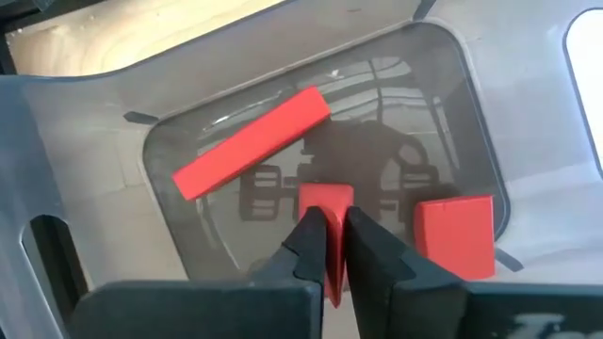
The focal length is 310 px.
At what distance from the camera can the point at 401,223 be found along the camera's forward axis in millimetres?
167

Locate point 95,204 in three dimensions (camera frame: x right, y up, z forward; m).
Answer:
(-0.122, -0.019, 0.176)

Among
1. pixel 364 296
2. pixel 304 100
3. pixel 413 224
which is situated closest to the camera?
pixel 364 296

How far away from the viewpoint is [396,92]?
0.163 m

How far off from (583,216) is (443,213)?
0.087 meters

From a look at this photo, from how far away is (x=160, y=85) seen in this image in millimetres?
169

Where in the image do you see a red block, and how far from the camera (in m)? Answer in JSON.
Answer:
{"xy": [327, 212], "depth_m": 0.101}

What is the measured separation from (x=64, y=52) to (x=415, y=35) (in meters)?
0.197

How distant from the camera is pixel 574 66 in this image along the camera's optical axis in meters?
0.155

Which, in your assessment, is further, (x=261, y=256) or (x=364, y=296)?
(x=261, y=256)

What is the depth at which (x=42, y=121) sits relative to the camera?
0.573 ft

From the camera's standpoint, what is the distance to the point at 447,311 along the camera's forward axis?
0.037 m

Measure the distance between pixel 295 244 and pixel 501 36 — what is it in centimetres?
15.8

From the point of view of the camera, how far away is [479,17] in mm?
155

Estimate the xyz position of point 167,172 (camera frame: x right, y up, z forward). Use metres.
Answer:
(-0.078, 0.000, 0.173)

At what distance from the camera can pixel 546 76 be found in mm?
156

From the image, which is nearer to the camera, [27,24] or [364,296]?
[364,296]

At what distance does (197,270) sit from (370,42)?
0.159 metres
